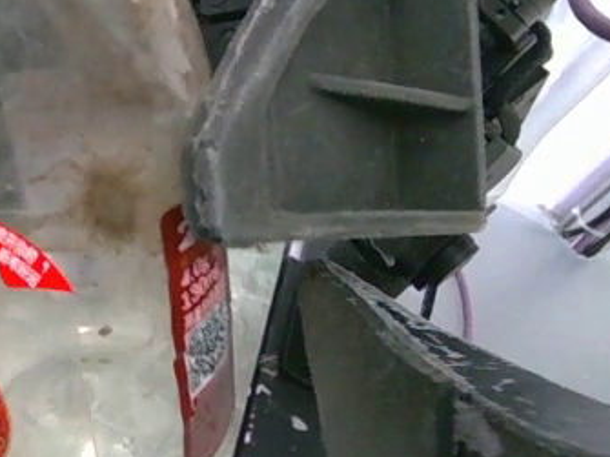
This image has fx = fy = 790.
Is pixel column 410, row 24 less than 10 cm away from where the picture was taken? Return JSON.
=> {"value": false}
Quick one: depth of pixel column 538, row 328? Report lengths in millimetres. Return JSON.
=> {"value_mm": 751}
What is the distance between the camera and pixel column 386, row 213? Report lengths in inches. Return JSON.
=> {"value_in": 5.1}
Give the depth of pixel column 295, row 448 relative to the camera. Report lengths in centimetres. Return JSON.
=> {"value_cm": 52.0}
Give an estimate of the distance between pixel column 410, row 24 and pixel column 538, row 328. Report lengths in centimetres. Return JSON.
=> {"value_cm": 63.6}
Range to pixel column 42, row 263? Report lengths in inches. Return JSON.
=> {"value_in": 3.9}
